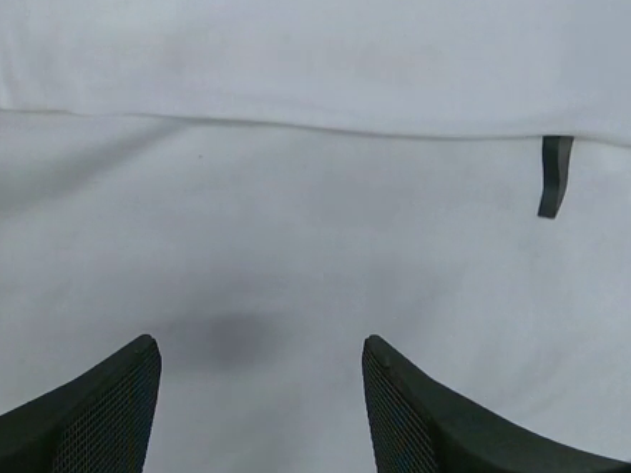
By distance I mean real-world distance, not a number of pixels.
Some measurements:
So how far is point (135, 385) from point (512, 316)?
Approximately 0.143 m
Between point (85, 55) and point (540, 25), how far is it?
Approximately 0.155 m
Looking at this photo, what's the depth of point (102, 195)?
Approximately 0.184 m
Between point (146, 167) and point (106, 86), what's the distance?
Approximately 0.029 m
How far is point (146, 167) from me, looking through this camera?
Approximately 0.186 m
